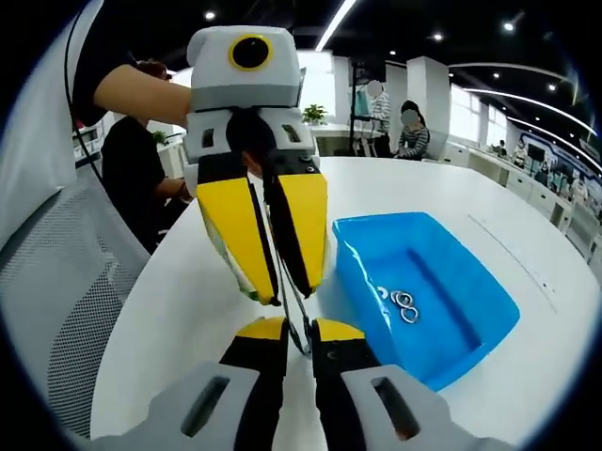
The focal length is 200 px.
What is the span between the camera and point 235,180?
0.072 m

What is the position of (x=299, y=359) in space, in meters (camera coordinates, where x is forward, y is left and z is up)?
(0.125, 0.002, -0.097)

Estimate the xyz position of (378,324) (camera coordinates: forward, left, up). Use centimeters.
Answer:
(11.3, -5.0, -6.3)

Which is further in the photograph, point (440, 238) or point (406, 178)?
point (406, 178)

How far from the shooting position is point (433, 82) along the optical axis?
2451 mm

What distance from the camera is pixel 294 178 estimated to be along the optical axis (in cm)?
8.3

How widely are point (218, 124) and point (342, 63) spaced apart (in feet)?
15.343

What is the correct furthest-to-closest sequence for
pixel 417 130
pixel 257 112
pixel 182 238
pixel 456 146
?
pixel 456 146
pixel 417 130
pixel 182 238
pixel 257 112

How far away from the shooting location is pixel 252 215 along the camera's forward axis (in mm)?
65

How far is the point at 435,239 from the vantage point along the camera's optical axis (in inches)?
7.21

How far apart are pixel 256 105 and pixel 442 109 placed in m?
4.601

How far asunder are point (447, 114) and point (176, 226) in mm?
4765

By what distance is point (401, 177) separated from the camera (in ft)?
1.613

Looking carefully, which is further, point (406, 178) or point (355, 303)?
point (406, 178)

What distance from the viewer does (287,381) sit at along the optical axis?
0.357 ft

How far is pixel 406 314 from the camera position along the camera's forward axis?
0.484ft

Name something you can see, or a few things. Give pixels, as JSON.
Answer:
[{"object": "thin metal tweezers", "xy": [291, 292]}]

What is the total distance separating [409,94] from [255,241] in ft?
15.682
